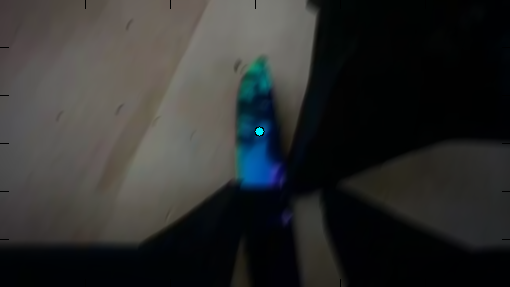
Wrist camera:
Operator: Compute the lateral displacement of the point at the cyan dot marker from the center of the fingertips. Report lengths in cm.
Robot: Close to 0.9 centimetres to the left.
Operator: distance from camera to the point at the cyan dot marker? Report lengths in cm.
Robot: Approximately 10.0 centimetres.
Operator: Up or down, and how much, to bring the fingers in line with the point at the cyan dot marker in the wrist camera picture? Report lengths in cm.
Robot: 2.6 centimetres up relative to the gripper axis.
